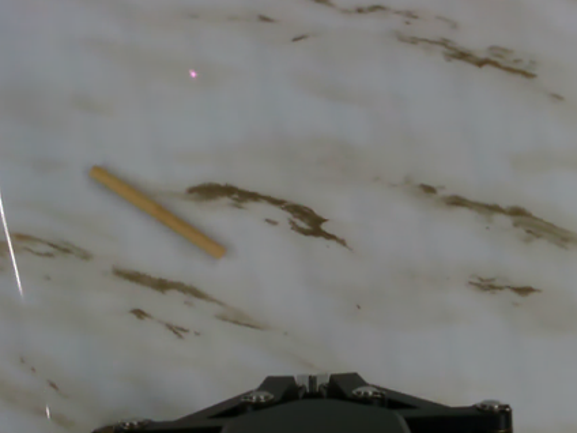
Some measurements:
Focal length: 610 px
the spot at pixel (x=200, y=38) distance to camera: 39.7 cm
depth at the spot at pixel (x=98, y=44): 40.5 cm
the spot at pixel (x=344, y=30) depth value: 38.7 cm
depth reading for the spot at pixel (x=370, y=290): 39.9 cm
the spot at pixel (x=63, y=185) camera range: 41.5 cm
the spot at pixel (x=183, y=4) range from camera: 39.7 cm
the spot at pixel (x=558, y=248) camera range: 38.3 cm
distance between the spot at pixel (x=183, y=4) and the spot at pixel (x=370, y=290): 21.9 cm
